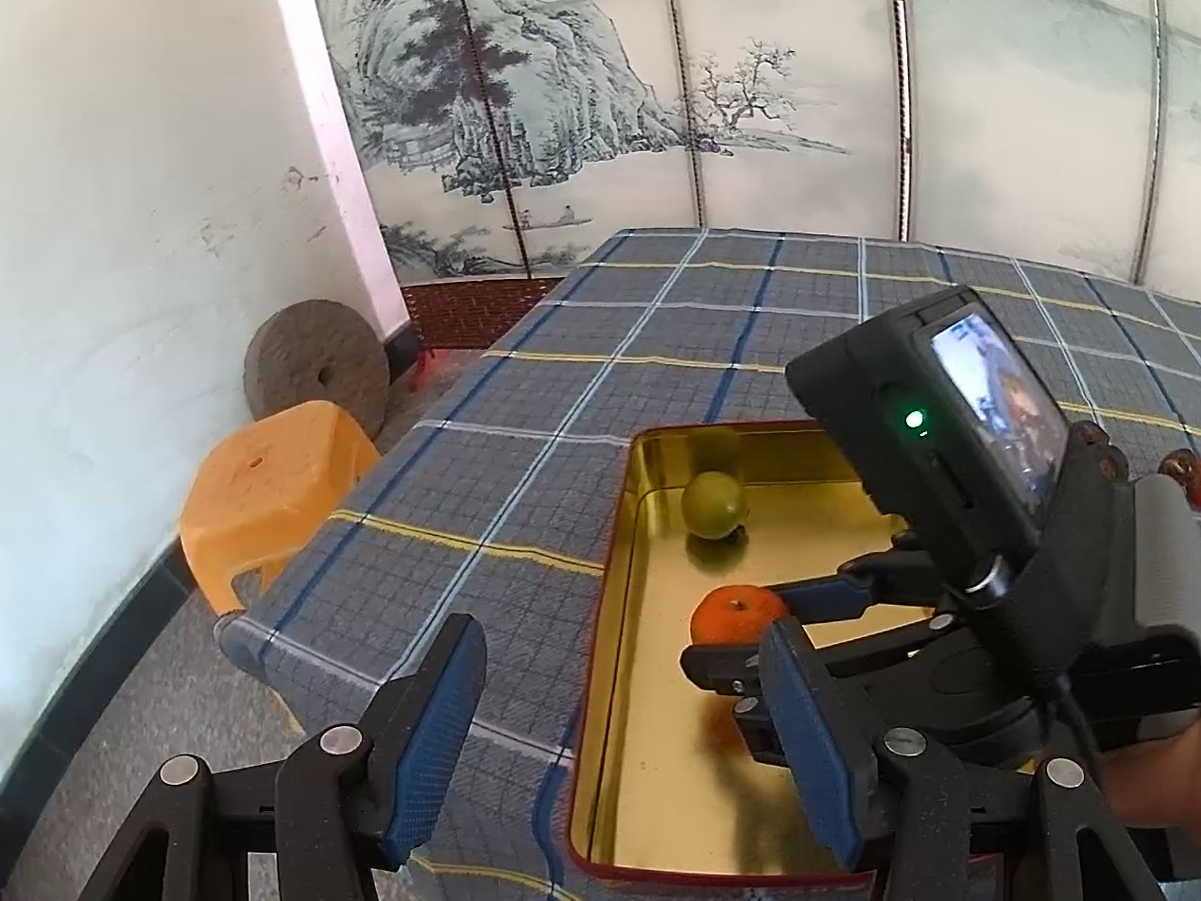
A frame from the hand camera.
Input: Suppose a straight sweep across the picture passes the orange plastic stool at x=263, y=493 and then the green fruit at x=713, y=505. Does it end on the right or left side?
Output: Right.
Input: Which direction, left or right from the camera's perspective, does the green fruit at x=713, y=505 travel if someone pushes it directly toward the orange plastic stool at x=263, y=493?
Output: Left.
